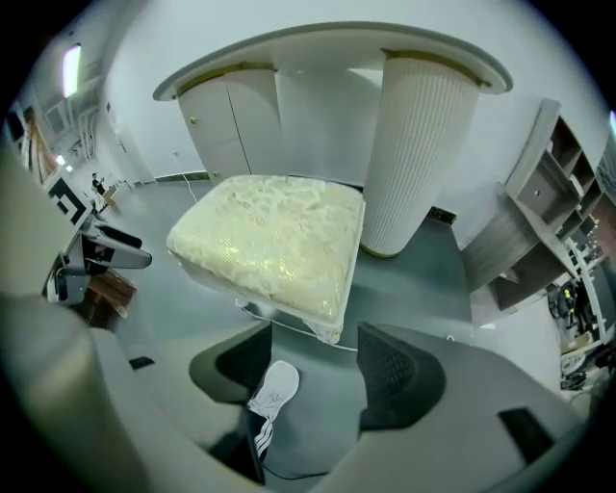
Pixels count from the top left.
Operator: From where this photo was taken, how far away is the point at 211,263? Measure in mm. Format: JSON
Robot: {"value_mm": 194}
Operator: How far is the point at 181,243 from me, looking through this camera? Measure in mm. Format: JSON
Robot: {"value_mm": 209}
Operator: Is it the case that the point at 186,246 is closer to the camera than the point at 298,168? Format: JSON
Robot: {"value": true}
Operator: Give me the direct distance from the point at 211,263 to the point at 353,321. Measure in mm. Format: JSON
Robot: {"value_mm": 497}
